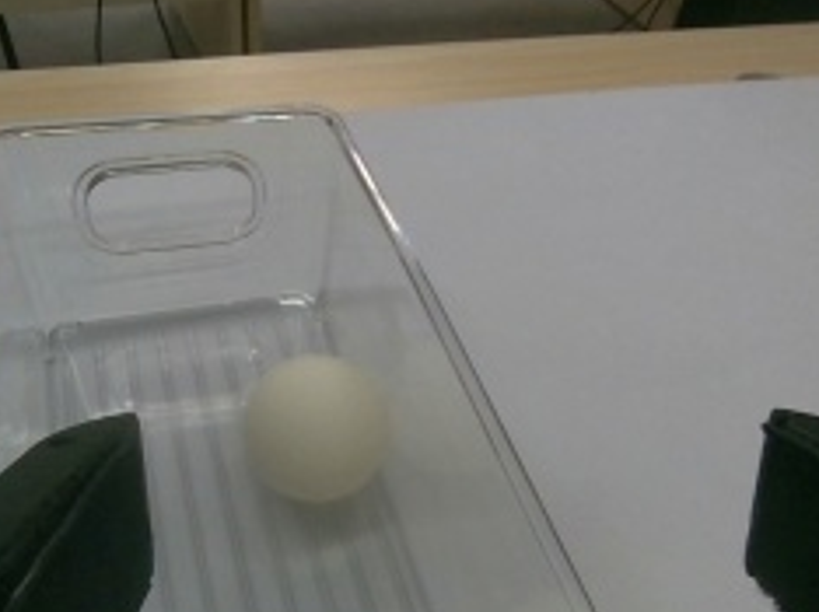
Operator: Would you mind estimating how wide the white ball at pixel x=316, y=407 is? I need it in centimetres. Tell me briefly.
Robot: I'd put it at 3.7 cm.
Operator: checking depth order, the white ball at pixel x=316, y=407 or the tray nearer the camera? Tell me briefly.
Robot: The white ball sits closer.
